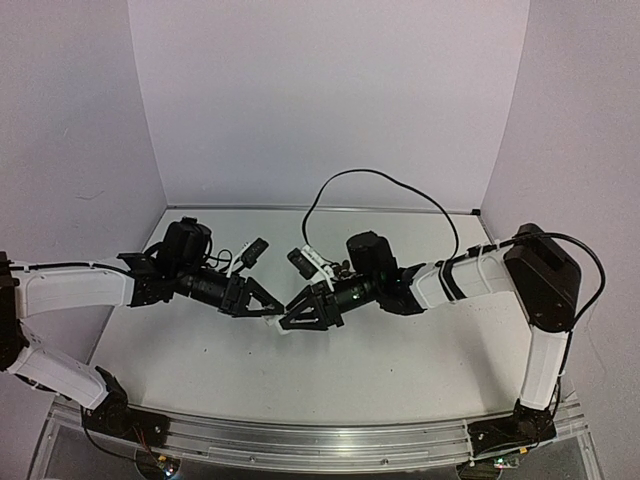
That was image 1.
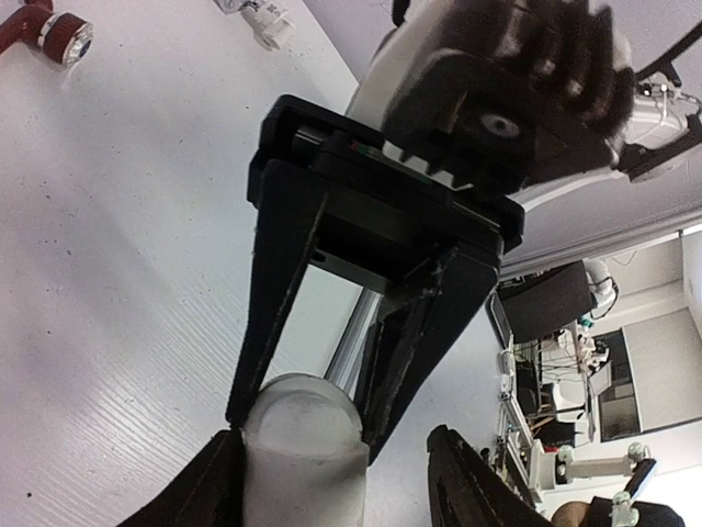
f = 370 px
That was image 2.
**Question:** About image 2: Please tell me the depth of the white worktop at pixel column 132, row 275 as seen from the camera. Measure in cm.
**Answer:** 23.2 centimeters.

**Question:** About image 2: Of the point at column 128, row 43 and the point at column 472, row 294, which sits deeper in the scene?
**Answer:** The point at column 128, row 43.

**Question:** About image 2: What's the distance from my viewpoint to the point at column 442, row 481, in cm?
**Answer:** 8.3 centimeters.

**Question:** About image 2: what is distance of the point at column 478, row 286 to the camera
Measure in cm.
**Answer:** 11.5 centimeters.

